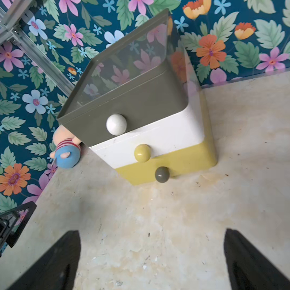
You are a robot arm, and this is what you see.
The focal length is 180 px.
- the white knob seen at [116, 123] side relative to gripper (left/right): left
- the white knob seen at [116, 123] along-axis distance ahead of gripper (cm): 17
